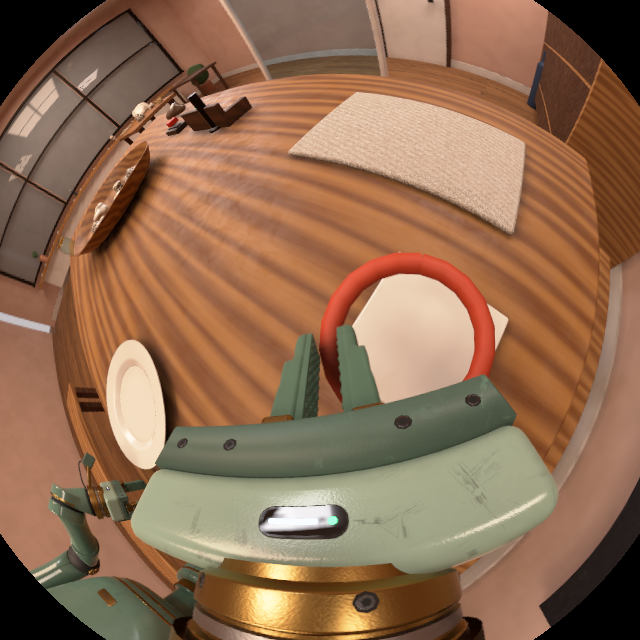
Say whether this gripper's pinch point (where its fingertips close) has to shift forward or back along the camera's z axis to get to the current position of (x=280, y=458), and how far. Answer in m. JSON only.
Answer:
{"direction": "back", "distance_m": 0.100}

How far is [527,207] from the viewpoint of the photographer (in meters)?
0.23

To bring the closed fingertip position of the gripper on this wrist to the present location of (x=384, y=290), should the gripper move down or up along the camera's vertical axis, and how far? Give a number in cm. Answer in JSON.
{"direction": "up", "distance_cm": 4.9}

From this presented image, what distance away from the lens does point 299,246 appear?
1.007ft

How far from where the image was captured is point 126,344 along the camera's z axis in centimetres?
35.5

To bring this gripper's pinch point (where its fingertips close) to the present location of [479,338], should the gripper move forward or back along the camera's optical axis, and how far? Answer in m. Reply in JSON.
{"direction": "back", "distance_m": 0.024}

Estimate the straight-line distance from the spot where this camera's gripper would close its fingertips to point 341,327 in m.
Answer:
0.01

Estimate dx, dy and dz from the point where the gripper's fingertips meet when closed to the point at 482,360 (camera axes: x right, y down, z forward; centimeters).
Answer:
(9.9, 1.1, -3.0)

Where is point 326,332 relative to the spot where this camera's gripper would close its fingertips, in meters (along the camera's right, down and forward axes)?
(-0.001, -0.007, 0.001)

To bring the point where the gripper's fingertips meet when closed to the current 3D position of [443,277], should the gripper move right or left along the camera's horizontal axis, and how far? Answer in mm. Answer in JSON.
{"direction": "right", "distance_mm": 79}

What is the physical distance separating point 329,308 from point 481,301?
0.11 m

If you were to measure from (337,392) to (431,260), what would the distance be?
0.11 m

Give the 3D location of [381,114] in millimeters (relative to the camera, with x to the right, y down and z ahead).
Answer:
(121, -403, 317)

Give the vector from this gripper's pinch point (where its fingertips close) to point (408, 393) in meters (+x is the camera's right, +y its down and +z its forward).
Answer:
(0.089, 0.063, 0.074)

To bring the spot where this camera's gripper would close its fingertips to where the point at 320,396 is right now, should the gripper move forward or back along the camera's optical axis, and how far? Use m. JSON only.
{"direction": "forward", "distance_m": 0.106}

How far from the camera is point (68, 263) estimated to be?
8.682ft

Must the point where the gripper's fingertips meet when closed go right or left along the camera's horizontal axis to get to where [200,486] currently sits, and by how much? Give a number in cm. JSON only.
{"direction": "left", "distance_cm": 3.7}

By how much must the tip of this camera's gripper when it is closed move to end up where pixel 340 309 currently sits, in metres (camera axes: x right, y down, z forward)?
(0.008, -0.022, 0.003)

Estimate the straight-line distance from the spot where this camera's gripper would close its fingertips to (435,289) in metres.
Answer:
0.16
